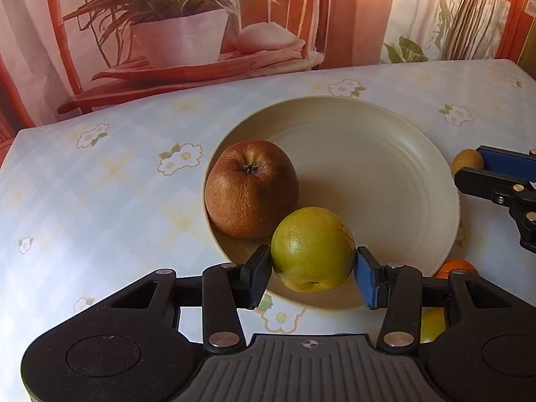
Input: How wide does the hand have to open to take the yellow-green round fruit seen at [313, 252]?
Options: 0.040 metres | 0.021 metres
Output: 0.040 metres
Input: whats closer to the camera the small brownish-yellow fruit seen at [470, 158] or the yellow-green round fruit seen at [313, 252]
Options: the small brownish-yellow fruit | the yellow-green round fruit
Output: the yellow-green round fruit
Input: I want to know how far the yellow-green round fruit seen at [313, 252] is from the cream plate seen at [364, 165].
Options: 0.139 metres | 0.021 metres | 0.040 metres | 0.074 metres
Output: 0.139 metres
